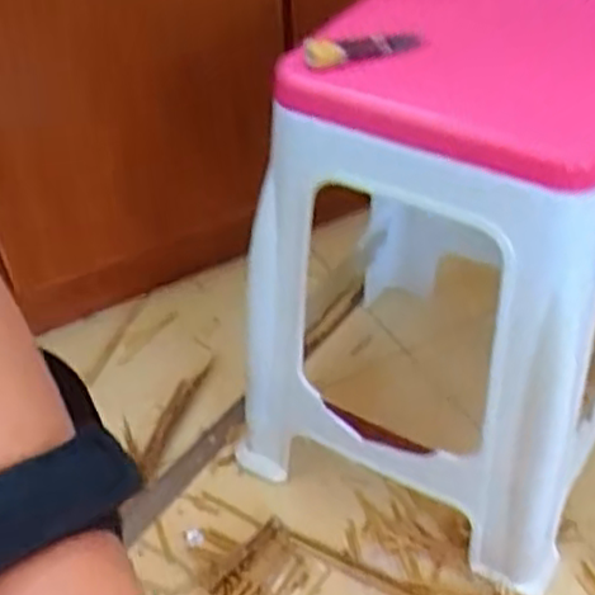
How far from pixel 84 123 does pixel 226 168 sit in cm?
24.5

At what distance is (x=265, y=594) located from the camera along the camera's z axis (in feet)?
2.538

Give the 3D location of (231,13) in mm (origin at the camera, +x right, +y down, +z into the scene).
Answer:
(-81, -348, 1041)

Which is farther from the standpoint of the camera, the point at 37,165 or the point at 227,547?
the point at 37,165

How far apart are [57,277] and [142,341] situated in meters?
0.125

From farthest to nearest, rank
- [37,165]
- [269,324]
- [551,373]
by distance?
[37,165] → [269,324] → [551,373]

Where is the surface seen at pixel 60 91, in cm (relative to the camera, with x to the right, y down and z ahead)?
(-30.8, -26.7, 110.8)

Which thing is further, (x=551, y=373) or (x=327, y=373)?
(x=327, y=373)

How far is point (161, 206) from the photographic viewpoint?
4.522 feet

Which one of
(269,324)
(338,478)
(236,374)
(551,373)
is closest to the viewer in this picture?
(551,373)

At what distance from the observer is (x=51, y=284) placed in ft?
3.165

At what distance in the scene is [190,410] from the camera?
3.091ft

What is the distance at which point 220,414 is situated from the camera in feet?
3.084

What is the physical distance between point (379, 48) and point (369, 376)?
423 mm

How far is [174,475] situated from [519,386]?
1.284ft

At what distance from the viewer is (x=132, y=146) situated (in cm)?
125.3

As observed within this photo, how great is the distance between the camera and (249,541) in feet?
2.654

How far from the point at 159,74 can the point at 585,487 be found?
744 millimetres

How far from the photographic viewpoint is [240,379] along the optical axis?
0.968 meters

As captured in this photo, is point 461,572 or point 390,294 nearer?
point 461,572

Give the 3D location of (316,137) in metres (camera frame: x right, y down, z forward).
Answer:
(0.014, -0.116, 0.610)

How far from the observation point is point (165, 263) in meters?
1.024

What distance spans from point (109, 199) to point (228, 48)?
1.173 ft
